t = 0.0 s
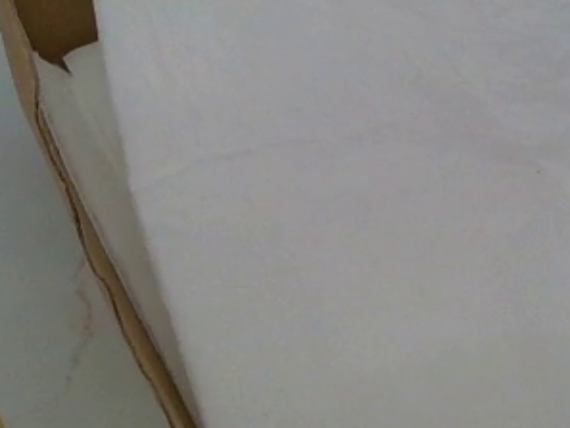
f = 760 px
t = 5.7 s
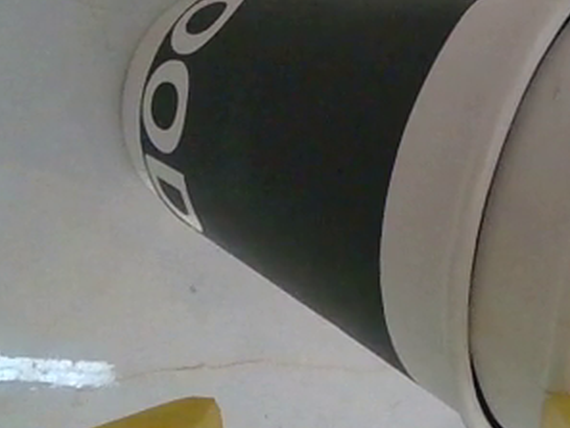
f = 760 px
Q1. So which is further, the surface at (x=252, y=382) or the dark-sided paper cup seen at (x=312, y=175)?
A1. The surface at (x=252, y=382)

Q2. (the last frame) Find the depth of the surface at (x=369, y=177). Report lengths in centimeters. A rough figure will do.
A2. Approx. 10cm

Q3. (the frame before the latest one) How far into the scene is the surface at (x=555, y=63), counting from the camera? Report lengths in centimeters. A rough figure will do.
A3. Approx. 18cm

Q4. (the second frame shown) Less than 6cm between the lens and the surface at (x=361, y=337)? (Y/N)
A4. N

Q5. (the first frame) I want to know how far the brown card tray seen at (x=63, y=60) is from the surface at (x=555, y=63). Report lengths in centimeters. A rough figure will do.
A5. Approx. 13cm

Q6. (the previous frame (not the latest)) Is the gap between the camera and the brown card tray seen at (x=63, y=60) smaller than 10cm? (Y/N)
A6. N

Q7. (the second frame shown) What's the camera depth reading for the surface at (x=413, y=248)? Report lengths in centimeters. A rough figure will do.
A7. Approx. 10cm

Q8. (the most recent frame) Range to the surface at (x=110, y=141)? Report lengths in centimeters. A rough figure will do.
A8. Approx. 18cm

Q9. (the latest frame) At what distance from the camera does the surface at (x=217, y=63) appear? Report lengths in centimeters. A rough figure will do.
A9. Approx. 14cm

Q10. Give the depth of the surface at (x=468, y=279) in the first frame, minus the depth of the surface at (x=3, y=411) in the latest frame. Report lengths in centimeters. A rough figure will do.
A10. -4cm

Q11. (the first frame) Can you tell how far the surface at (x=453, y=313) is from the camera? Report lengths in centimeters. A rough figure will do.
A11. Approx. 14cm

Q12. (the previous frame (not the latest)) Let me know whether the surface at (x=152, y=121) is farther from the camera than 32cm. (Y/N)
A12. N

